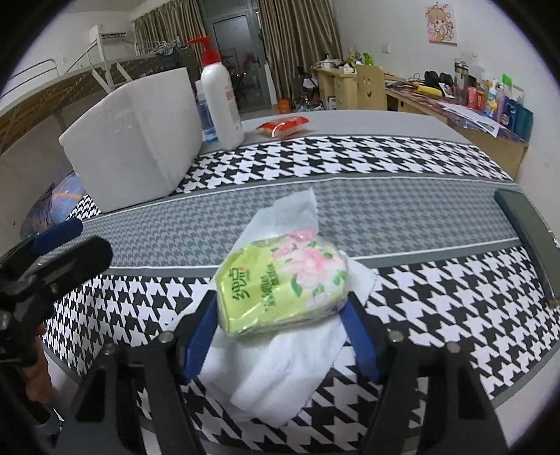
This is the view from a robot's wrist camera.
The real width of the green floral tissue pack near x=275, y=283 is roughly 7.0 centimeters.
The green floral tissue pack near x=275, y=283 and the smaller bottle near x=209, y=131 differ in depth, and the closer of them is the green floral tissue pack.
